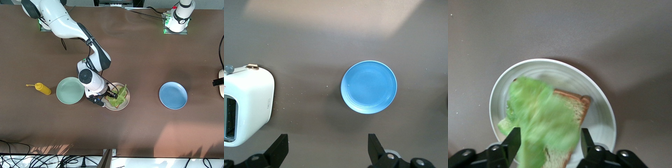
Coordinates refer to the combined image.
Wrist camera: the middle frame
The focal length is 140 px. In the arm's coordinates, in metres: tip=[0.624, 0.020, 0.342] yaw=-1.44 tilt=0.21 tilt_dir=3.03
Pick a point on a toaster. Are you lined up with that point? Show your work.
Toaster: at (244, 105)
Spot straight below the gripper: (338, 75)
Error right in the picture ≈ -0.251 m
Error up in the picture ≈ -0.046 m
Picture right, in the arm's axes = (cos(yaw), sin(yaw)) = (cos(-1.44), sin(-1.44)) = (0.130, -0.991)
Picture up, in the arm's axes = (-sin(yaw), cos(yaw)) = (0.991, 0.130)
Move = error right × picture right + error up × picture up = -0.251 × (0.130, -0.991) + (-0.046) × (0.991, 0.130) = (-0.078, 0.243) m
New position = tip + move = (0.624, 0.020) + (-0.078, 0.243) = (0.546, 0.263) m
Length of the move = √((-0.078)² + 0.243²) = 0.255 m
Lined up (within 0.02 m)? 0.255 ≥ 0.02, so no
